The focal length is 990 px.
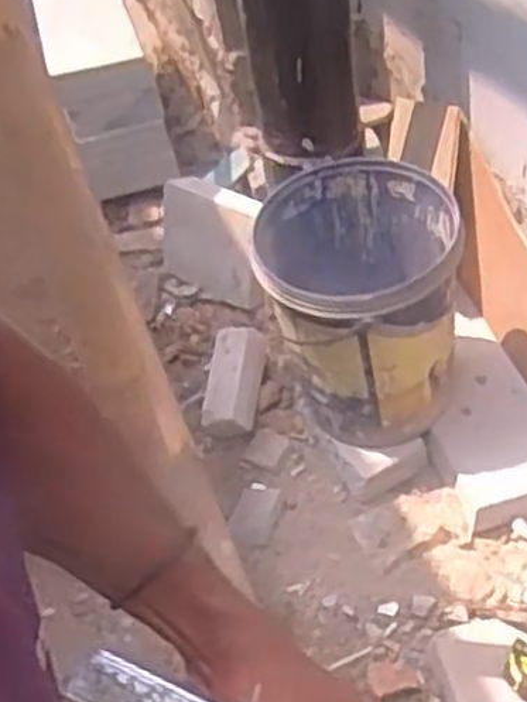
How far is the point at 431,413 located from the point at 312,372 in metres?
0.22

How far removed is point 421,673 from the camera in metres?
1.42

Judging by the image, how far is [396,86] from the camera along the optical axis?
1.96 metres

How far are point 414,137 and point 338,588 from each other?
941 mm

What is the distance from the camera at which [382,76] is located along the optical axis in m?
2.01

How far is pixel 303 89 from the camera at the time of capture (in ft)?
5.60

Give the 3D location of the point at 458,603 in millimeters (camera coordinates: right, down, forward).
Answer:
(299, 388, 1473)

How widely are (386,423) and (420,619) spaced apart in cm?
30.6

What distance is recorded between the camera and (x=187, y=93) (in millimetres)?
2410

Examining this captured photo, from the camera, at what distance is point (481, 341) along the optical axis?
174.3cm

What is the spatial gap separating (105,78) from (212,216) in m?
0.39

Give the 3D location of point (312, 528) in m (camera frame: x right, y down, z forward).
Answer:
(0.085, 0.299, 1.645)

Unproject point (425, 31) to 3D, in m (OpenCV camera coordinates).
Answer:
(0.287, -0.558, 1.728)

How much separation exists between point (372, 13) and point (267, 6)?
375mm

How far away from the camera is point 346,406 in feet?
5.01

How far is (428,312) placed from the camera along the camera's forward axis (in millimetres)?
1414

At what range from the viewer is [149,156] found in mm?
2127
